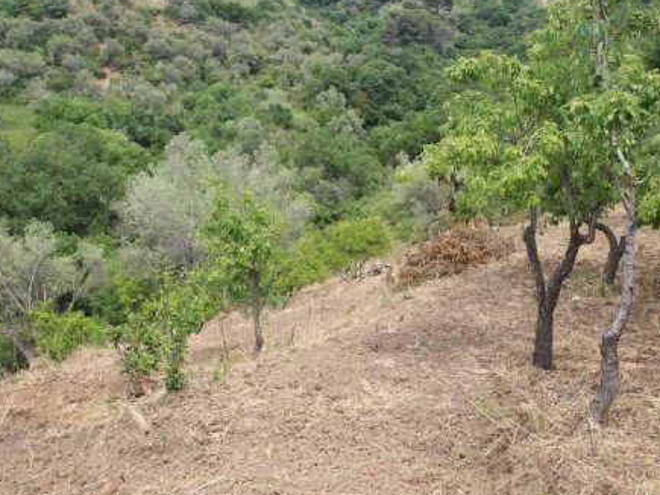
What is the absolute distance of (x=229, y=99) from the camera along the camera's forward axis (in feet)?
143

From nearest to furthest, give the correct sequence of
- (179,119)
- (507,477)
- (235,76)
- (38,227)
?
(507,477) → (38,227) → (179,119) → (235,76)

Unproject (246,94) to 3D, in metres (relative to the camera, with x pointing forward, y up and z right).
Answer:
(44.69, 10.47, -5.72)

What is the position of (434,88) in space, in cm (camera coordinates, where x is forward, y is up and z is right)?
(4626, 1127, 742)

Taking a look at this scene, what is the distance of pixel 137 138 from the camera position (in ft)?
125

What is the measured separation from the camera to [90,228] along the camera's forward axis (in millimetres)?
26497

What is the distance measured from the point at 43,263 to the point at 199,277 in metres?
13.4

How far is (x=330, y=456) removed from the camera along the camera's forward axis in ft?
15.7

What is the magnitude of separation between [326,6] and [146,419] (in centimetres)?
7938

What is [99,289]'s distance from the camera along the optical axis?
72.0ft

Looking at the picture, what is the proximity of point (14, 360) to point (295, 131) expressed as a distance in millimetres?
25669

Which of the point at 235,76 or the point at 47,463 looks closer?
the point at 47,463

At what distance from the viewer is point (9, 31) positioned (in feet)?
148

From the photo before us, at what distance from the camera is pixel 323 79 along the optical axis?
4771 centimetres

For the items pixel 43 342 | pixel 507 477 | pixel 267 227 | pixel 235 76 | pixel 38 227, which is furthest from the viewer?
pixel 235 76

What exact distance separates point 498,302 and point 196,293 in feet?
13.8

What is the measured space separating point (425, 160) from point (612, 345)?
239 cm

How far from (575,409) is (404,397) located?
1.48 metres

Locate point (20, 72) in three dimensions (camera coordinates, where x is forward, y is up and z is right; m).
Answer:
(42.13, 11.35, -20.01)

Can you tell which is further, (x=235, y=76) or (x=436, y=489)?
(x=235, y=76)

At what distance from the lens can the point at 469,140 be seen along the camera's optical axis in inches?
221

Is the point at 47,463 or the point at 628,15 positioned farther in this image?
the point at 47,463

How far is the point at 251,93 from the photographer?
4553 centimetres
